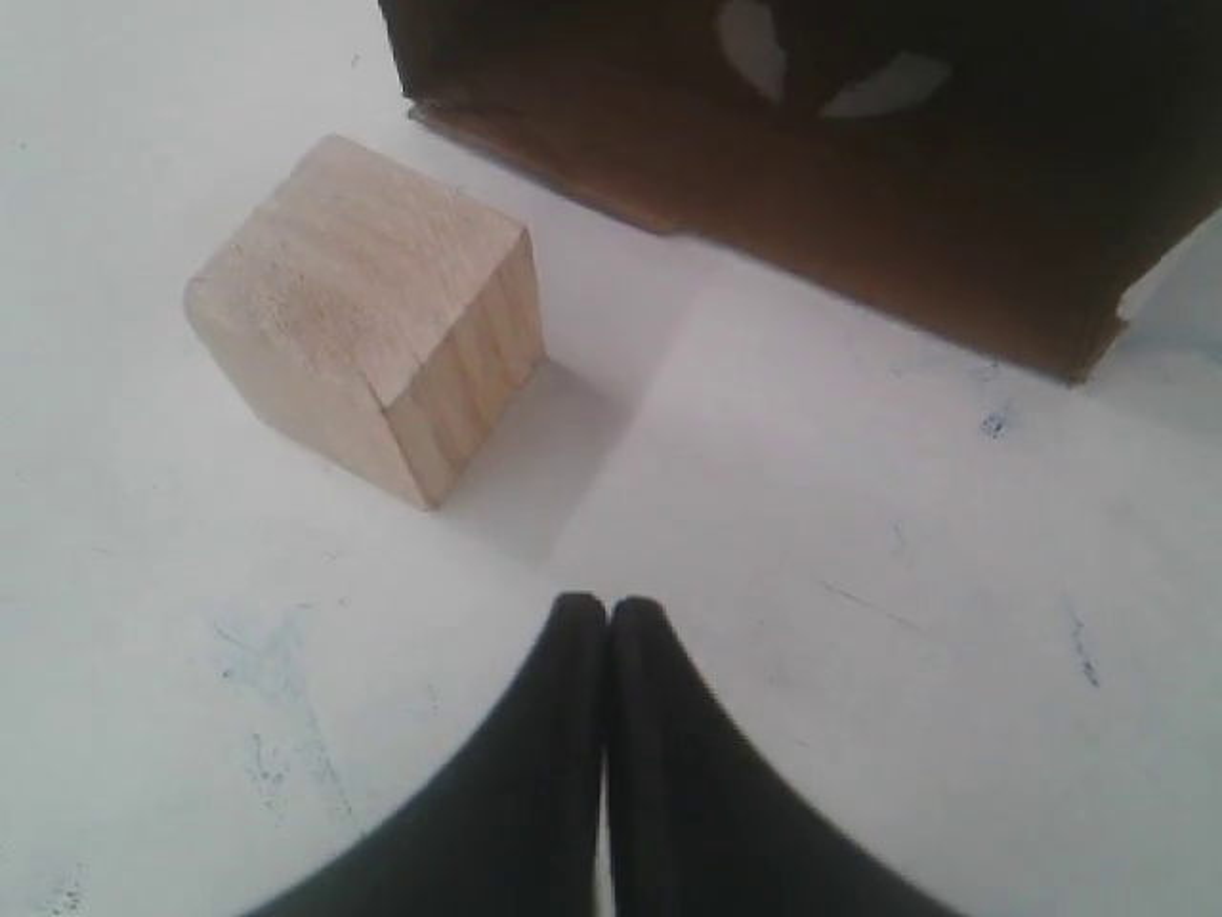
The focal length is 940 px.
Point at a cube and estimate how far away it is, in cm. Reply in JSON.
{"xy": [367, 310], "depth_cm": 22.0}
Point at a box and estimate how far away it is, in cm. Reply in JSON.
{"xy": [995, 214], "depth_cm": 30.7}
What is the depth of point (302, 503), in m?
0.264
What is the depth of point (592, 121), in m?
0.326
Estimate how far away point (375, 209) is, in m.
0.234
